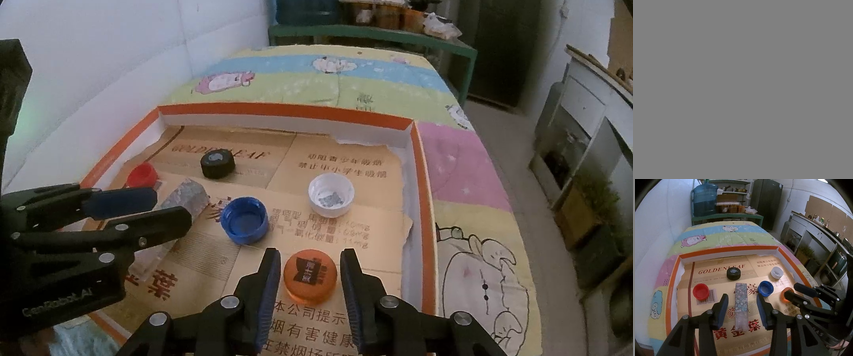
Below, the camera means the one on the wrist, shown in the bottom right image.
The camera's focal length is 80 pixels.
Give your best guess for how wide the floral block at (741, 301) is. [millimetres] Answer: around 19 mm
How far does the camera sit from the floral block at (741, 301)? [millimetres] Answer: around 123 mm
